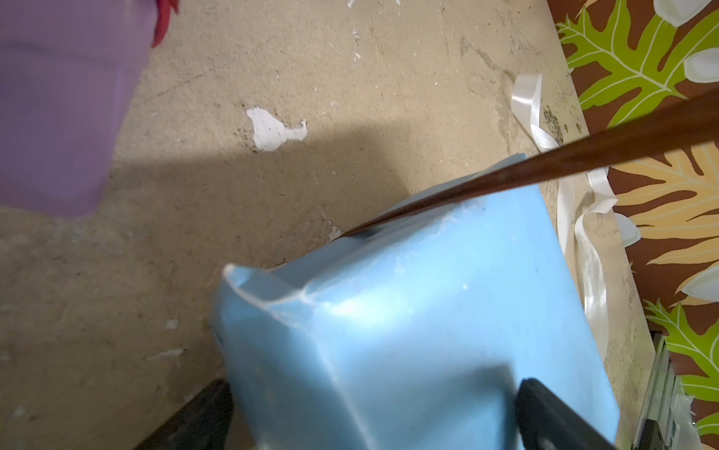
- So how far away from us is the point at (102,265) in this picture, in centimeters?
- It's 10.3 cm away.
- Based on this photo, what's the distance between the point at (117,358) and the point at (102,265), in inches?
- Just about 1.2 in.
